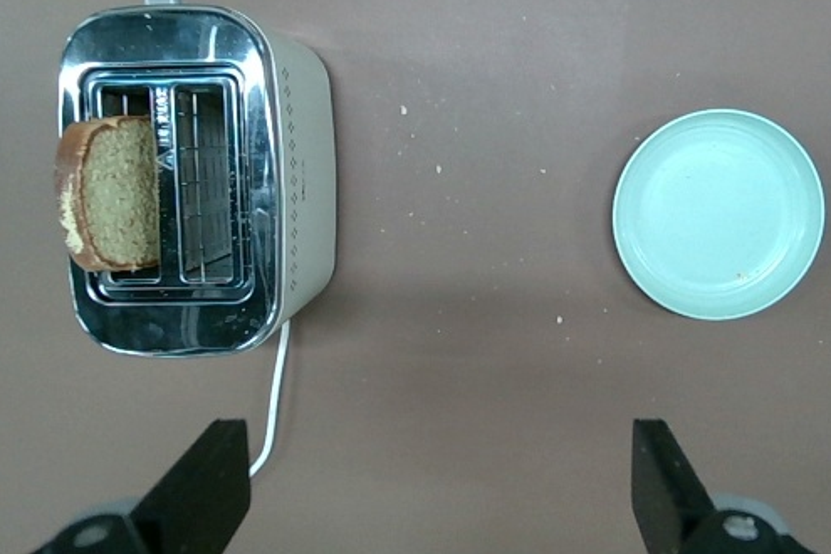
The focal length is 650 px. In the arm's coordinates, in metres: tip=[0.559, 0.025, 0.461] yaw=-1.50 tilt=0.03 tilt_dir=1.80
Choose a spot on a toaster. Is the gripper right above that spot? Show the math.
Toaster: at (234, 96)
Where the gripper would land: (488, 205)
Error right in the picture: about -0.167 m
Error up in the picture: about 0.100 m
Picture right, in the arm's axes = (cos(yaw), sin(yaw)) = (cos(-1.50), sin(-1.50)) = (0.071, -0.997)
Picture up, in the arm's axes = (-sin(yaw), cos(yaw)) = (0.997, 0.071)
Move = error right * picture right + error up * picture up = -0.167 * (0.071, -0.997) + 0.100 * (0.997, 0.071) = (0.088, 0.174) m
Goal = tip + move = (0.559, 0.025) + (0.088, 0.174) = (0.647, 0.199) m
Distance to move = sqrt(0.088^2 + 0.174^2) = 0.195 m
Lined up (within 0.02 m)? 0.195 >= 0.02, so no
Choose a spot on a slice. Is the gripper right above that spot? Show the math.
Slice: at (106, 170)
Where the gripper would land: (488, 205)
Error right in the picture: about -0.245 m
Error up in the picture: about 0.052 m
Picture right, in the arm's axes = (cos(yaw), sin(yaw)) = (cos(-1.50), sin(-1.50)) = (0.071, -0.997)
Picture up, in the arm's axes = (-sin(yaw), cos(yaw)) = (0.997, 0.071)
Move = error right * picture right + error up * picture up = -0.245 * (0.071, -0.997) + 0.052 * (0.997, 0.071) = (0.034, 0.248) m
Goal = tip + move = (0.559, 0.025) + (0.034, 0.248) = (0.593, 0.273) m
Distance to move = sqrt(0.034^2 + 0.248^2) = 0.250 m
Lined up (within 0.02 m)? 0.250 >= 0.02, so no
